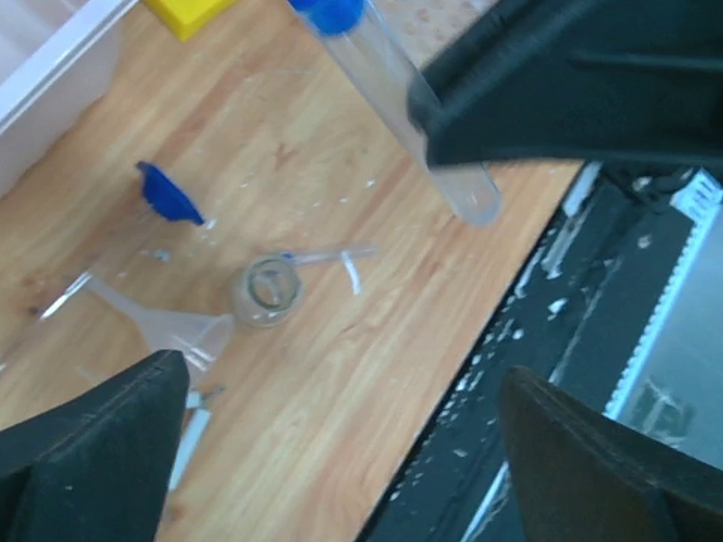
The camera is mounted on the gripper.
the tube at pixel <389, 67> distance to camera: 130 millimetres
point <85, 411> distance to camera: 102 millimetres
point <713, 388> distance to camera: 560 millimetres
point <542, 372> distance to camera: 514 millimetres
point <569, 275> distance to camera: 539 millimetres
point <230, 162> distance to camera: 469 millimetres
